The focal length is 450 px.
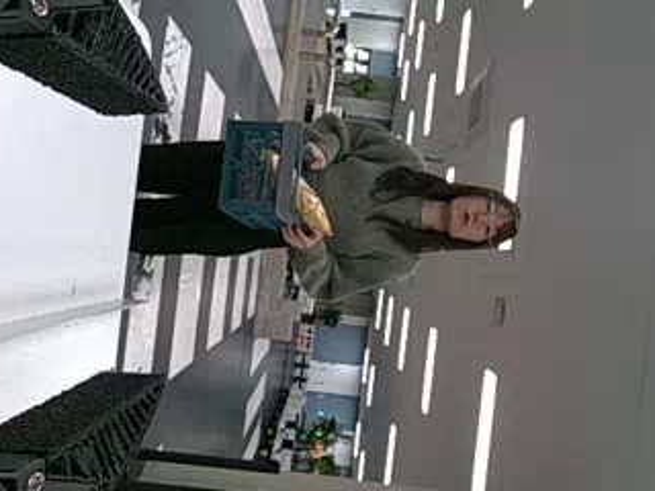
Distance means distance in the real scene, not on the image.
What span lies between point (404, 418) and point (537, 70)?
235.09 inches

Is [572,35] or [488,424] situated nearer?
[572,35]

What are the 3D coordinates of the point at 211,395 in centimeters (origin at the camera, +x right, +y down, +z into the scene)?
(-116.3, 151.8, 447.8)

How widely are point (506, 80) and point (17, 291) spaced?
5186 mm

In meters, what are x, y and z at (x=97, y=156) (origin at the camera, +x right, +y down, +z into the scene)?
(-0.326, -0.127, 0.629)

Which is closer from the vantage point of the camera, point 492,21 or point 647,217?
point 647,217

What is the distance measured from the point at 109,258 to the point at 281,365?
11121 mm

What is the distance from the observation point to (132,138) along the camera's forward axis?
0.72m

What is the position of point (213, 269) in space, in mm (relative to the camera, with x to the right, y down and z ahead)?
(-1024, 212, 4022)

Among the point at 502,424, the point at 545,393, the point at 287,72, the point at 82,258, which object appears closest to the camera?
the point at 82,258

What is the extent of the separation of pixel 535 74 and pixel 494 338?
8.202 ft

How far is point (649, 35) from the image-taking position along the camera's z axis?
8.162 feet

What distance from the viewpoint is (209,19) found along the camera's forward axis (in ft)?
10.26

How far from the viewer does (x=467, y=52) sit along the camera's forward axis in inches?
253.07

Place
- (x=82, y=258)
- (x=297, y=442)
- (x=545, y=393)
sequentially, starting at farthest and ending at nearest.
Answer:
(x=297, y=442) → (x=545, y=393) → (x=82, y=258)

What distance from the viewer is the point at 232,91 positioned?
12.916ft

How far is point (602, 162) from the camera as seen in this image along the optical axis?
280.6 cm

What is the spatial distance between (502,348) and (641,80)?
8.016 ft

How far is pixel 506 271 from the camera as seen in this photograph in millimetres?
4145

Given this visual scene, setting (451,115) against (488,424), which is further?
(451,115)

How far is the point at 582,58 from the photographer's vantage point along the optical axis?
322.0cm

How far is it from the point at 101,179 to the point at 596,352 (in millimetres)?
2885

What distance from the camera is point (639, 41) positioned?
257.8 cm
